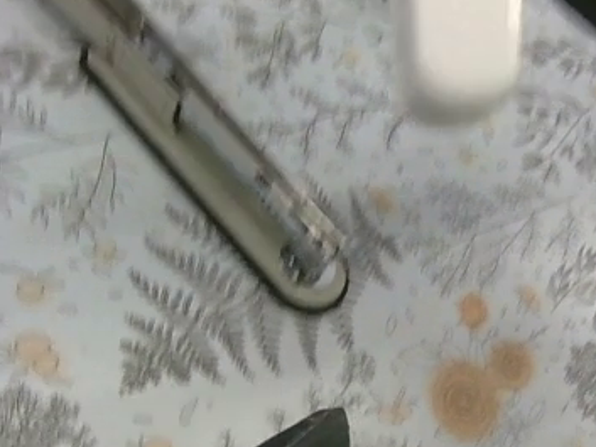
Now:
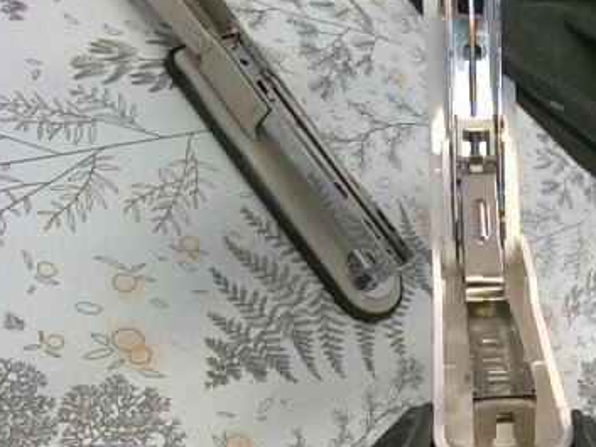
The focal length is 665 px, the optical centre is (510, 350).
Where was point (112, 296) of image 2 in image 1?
[15, 305]
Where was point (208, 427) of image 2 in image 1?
[122, 434]
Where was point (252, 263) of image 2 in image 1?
[176, 263]
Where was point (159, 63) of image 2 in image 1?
[73, 66]
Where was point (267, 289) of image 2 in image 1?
[193, 289]
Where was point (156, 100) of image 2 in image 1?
[69, 102]
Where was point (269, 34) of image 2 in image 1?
[200, 28]
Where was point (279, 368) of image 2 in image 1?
[205, 371]
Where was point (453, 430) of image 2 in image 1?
moved
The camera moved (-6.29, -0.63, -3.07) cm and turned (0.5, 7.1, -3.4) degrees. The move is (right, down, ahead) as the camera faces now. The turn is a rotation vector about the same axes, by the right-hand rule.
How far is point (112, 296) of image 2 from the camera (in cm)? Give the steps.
Same point in image 1: (15, 305)
Lens distortion: too large to triangulate
Depth ≈ 25.9 cm
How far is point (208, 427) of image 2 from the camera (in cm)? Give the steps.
Same point in image 1: (122, 434)
Lens distortion: small
Without the rotation = (122, 434) rotated by (-0.5, -7.1, 3.4) degrees = (-3, 420)
Shift in x = -3 − 208 = -211 px
Pixels from centre = -3 − 510 = -513 px
Depth = (focal length × move right − pixels from centre × move ahead) / shift = (665 × (-6.29) − (-513) × (-3.07)) / (-211) = (-4182.85 − 1574.91) / (-211) = -5757.76 / (-211) = 27.3 cm
